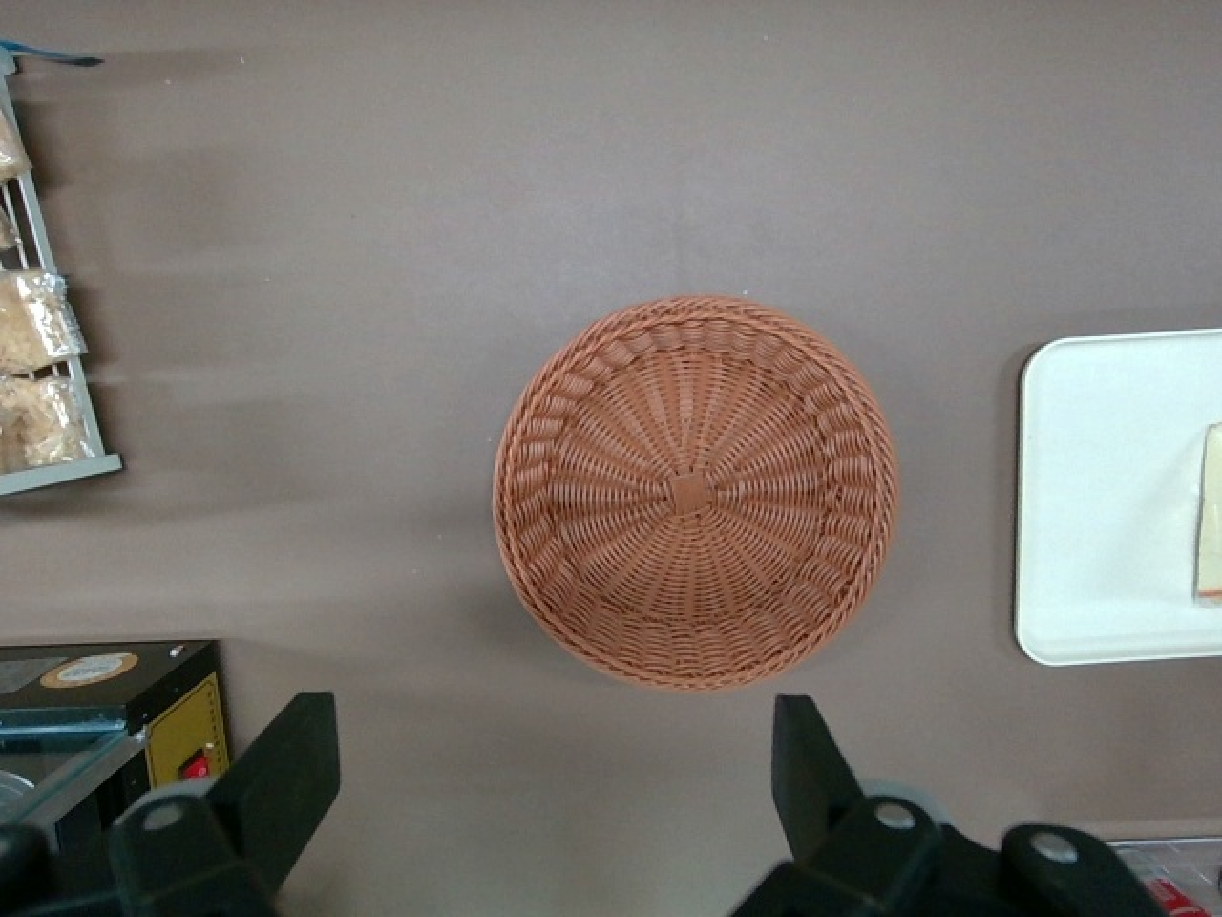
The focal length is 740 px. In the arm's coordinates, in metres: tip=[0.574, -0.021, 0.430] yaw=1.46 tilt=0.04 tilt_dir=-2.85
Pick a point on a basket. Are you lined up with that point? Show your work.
Basket: at (694, 491)
Where the gripper would land: (606, 468)
Gap right in the picture: about 0.068 m
Gap up in the picture: about -0.020 m
Picture right, in the arm's axes = (cos(yaw), sin(yaw)) = (cos(1.46), sin(1.46)) = (0.111, 0.994)
Picture up, in the arm's axes = (-sin(yaw), cos(yaw)) = (-0.994, 0.111)
Move = gap right * picture right + gap up * picture up = 0.068 * (0.111, 0.994) + (-0.020) * (-0.994, 0.111) = (0.027, 0.065) m
New position = tip + move = (0.574, -0.021) + (0.027, 0.065) = (0.601, 0.044) m
Length of the move = sqrt(0.027^2 + 0.065^2) = 0.070 m
Lined up (within 0.02 m)? 0.070 >= 0.02, so no
